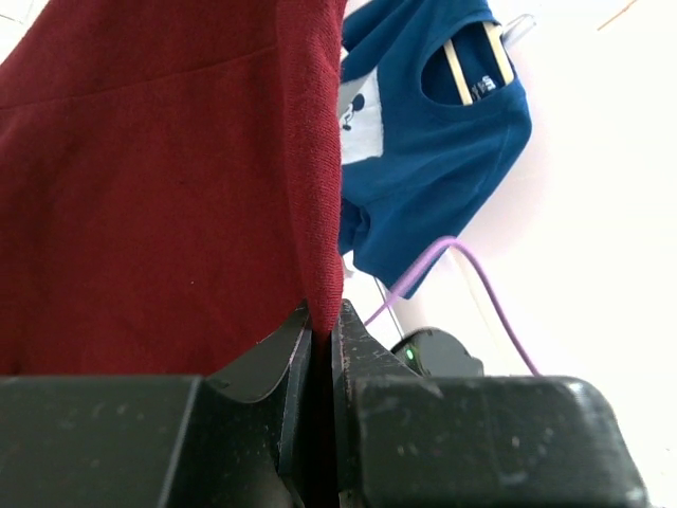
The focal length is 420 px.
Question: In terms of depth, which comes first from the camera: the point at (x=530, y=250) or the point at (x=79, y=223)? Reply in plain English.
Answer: From the camera's viewpoint, the closer of the point at (x=530, y=250) and the point at (x=79, y=223) is the point at (x=79, y=223).

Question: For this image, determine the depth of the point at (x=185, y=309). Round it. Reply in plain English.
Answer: The point at (x=185, y=309) appears at a camera distance of 6 inches.

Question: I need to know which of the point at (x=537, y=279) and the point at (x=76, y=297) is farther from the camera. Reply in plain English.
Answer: Measured from the camera, the farther of the point at (x=537, y=279) and the point at (x=76, y=297) is the point at (x=537, y=279).

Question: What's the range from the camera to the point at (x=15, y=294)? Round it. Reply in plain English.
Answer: The camera is separated from the point at (x=15, y=294) by 7 inches.

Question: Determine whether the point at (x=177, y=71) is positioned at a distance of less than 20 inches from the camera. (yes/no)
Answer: Yes

